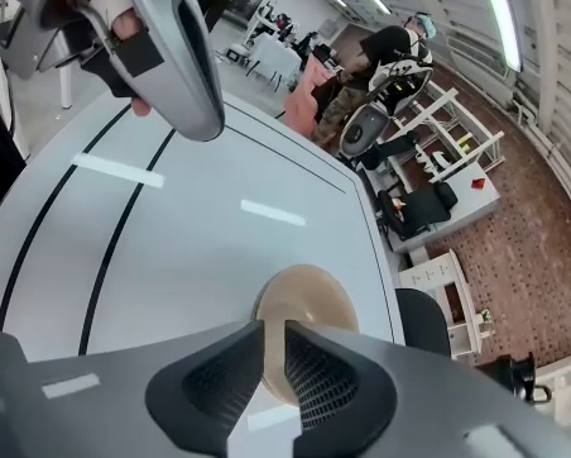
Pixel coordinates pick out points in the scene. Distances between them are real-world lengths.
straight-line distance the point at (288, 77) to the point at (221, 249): 3.142 meters
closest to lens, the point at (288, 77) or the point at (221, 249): The point at (221, 249)
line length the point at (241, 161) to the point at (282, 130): 0.179 meters
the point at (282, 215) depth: 0.278 meters
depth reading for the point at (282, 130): 0.402 meters
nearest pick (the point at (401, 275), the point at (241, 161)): The point at (241, 161)
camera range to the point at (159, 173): 0.188 meters
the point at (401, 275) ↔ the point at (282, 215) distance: 2.544 meters
